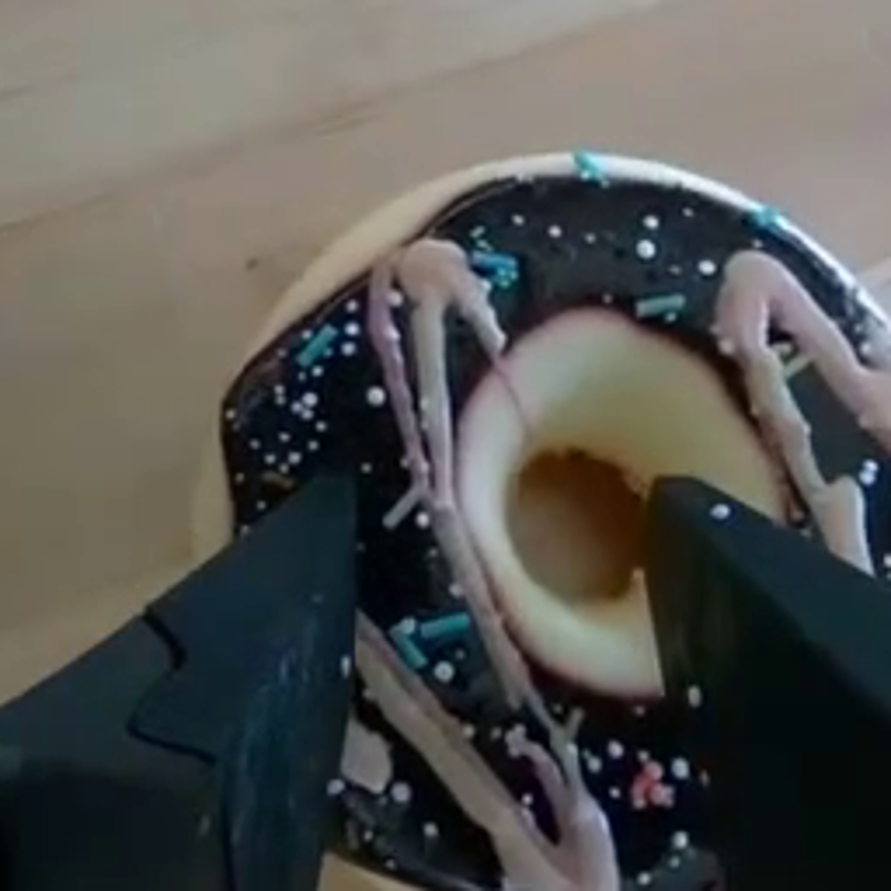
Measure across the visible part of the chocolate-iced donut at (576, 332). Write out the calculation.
True size ≈ 7.8 cm
Edges: (337, 845), (800, 235)
Apparent size = sqrt((800 - 337)^2 + (845 - 235)^2) = 766 px
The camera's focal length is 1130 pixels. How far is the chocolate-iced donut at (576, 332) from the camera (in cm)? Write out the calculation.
Depth = focal length * true size / apparent size = 1130 * 7.8 / 766 = 11.5 cm
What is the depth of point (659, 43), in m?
0.162
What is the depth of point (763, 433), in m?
0.115
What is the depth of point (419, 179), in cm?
15.0
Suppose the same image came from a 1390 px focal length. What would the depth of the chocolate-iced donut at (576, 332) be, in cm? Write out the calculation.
Depth = focal length * true size / apparent size = 1390 * 7.8 / 766 = 14.2 cm
